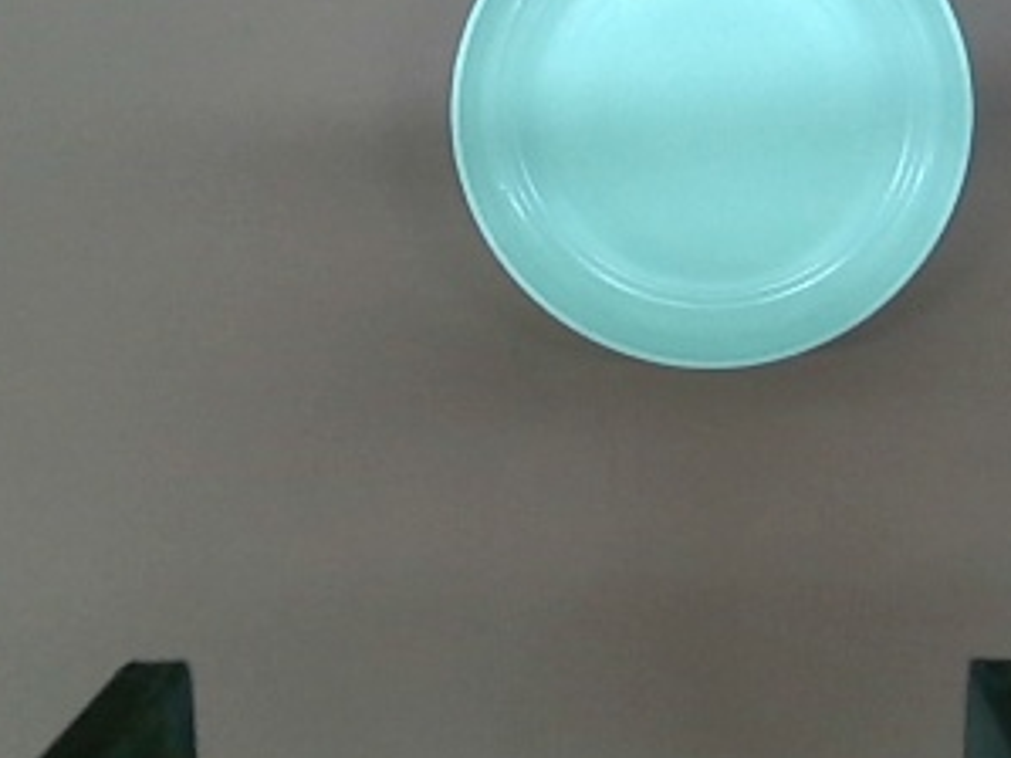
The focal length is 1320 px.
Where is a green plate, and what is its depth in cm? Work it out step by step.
Pixel: (715, 116)
Opposite edges: (451, 111), (975, 111)
Apparent size = 975 - 451 = 524 px
Real size ~ 19.9 cm
Distance from the camera = focal length * real size / apparent size = 1320 * 19.9 / 524 = 50.1 cm
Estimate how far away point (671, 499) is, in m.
0.557
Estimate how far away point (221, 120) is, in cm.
52.8
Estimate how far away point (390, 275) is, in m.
0.540
